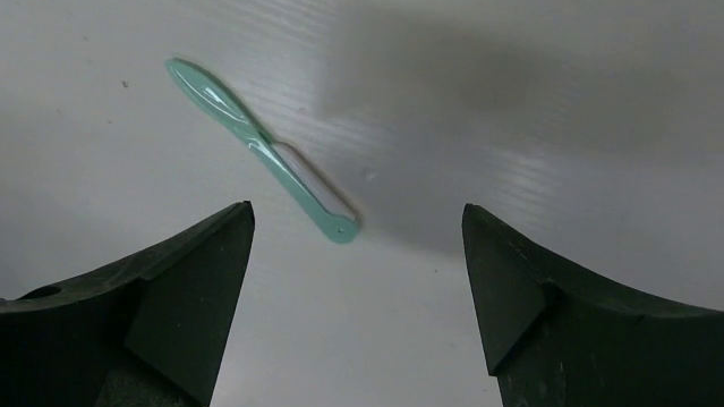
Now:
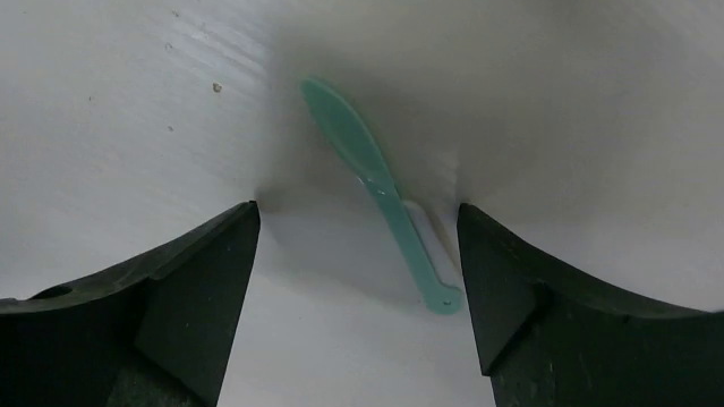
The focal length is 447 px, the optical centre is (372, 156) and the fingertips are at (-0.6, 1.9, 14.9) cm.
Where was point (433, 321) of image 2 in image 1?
[333, 249]
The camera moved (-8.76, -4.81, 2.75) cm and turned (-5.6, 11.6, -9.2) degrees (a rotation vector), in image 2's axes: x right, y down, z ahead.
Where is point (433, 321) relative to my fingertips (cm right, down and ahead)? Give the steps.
Match in image 1: (333, 249)
Lens distortion: small
Corrected for the turn = (333, 249) rotated by (5.6, -11.6, 9.2) degrees = (229, 192)
Shift in x = 229 − 433 = -204 px
Pixels from centre = 229 − 372 = -143 px
Depth = (focal length × move right − pixels from centre × move ahead) ÷ shift = (447 × (-8.76) − (-143) × 2.75) ÷ (-204) = (-3915.72 − (-393.25)) ÷ (-204) = -3522.47 ÷ (-204) = 17.3 cm
Right of the camera = (x − centre x) × depth ÷ focal length = (433 − 372) × 17.3 ÷ 447 = 2.4 cm
Down from the camera = (y − centre y) × depth ÷ focal length = (321 − 156) × 17.3 ÷ 447 = 6.4 cm
From the fingertips = (right, down, depth) − fingertips = (2.4, 6.4, 17.3) − (-0.6, 1.9, 14.9) = (3.0, 4.5, 2.4) cm
Would the fingertips close on that exact spot? no
